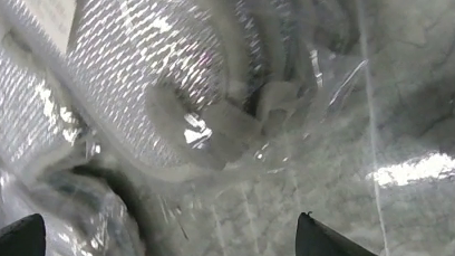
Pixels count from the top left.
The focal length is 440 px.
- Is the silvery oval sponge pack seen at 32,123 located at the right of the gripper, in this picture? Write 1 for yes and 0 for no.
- 0
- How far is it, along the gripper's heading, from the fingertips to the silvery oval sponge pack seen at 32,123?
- around 0.106 m
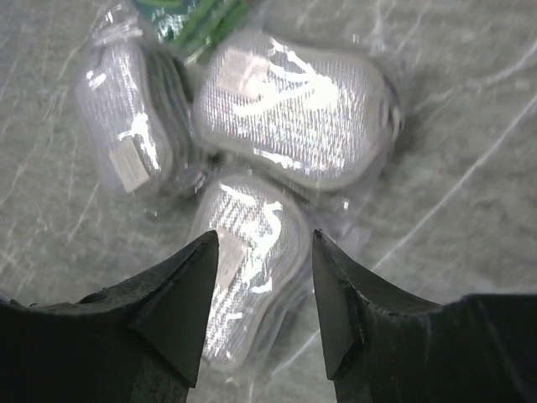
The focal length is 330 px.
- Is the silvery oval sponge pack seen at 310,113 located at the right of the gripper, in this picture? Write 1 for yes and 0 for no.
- 1
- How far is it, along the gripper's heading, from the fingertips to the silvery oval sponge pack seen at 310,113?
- around 0.105 m
